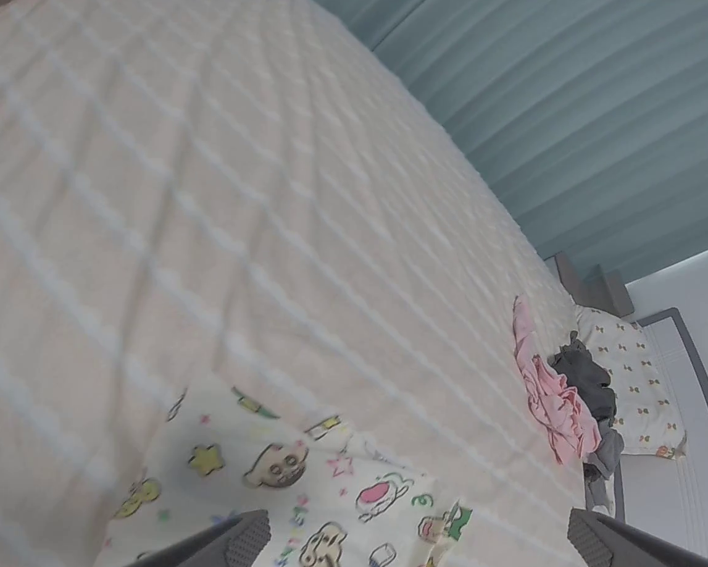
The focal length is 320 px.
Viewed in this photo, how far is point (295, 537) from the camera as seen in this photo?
7.33 inches

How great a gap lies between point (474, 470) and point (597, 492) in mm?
596

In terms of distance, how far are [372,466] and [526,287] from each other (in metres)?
0.83

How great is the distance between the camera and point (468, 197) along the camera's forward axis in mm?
907

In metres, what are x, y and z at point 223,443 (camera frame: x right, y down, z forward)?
(-0.096, 0.106, 0.203)

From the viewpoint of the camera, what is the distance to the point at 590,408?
2.053 feet

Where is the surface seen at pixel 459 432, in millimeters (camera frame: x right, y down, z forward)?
(148, 212, 407)

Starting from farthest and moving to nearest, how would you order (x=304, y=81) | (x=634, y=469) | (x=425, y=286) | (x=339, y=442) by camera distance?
(x=634, y=469) > (x=304, y=81) > (x=425, y=286) > (x=339, y=442)

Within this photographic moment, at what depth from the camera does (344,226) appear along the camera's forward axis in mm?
473

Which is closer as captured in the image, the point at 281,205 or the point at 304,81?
the point at 281,205

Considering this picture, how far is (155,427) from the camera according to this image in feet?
0.70

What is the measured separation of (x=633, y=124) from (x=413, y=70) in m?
0.92

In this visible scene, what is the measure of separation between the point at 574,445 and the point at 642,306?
3.952 feet

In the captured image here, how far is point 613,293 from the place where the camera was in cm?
137.3

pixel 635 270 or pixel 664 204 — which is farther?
pixel 635 270

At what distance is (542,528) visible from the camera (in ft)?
1.35

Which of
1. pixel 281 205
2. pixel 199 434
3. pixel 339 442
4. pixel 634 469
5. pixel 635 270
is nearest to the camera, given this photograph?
pixel 199 434

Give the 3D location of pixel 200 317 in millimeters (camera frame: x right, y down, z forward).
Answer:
(-139, 26, 281)

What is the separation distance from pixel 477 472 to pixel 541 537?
0.24 m

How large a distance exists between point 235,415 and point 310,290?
177mm

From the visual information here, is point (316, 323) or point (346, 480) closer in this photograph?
point (346, 480)

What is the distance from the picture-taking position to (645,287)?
1286 millimetres

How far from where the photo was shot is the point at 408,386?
0.39 m
